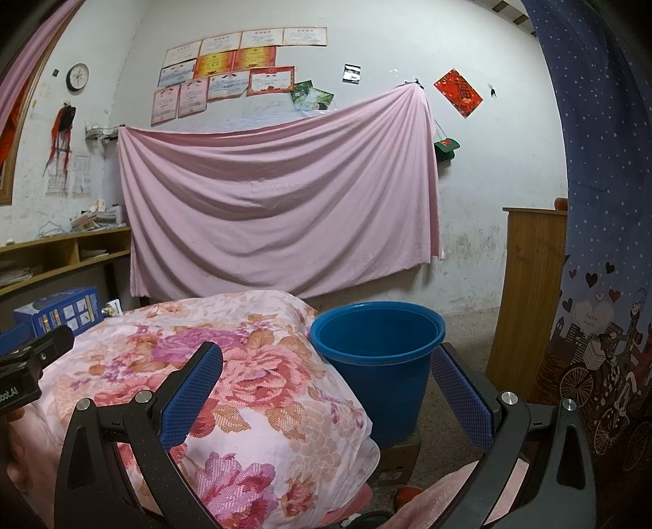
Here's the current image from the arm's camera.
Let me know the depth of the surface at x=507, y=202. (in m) 1.42 meters
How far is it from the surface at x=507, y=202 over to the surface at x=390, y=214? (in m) 1.01 meters
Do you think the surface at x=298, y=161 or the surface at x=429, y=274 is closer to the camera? the surface at x=298, y=161
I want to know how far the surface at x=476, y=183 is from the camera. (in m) 1.38 meters
